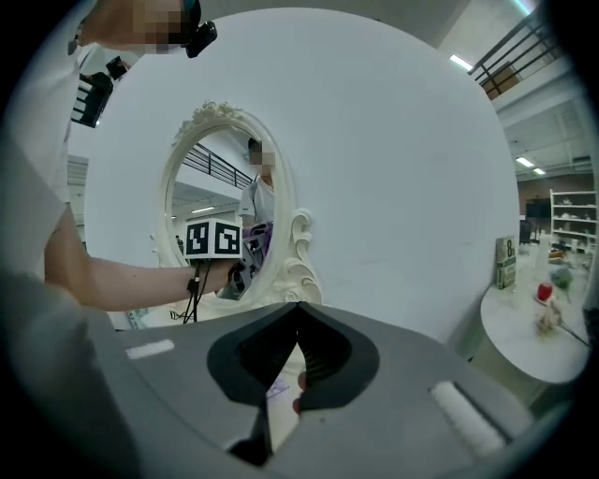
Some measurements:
- the point at (232, 238) vs the point at (279, 252), which is further away
- The point at (279, 252).
- Measure how far the point at (226, 254) and the point at (232, 238) are from each other. I need it in cm.
- 3.1 cm.
- How far apart, point to point, are the point at (279, 252) and the point at (272, 113)? I need it in cm.
- 40.4 cm.
- I want to know how far the point at (367, 120) is from the camera. I need it in cm.
- 33.0 cm.
- How far are the point at (312, 147) and the point at (345, 138) from each other? I need it in cm.
- 9.9 cm.
- The point at (226, 254) and the point at (272, 113): how much farther off is the second one? I need it in cm.
- 12.4 cm.
- Give me the range from the camera to the point at (345, 138). I need it in cm.
- 33.8 cm.
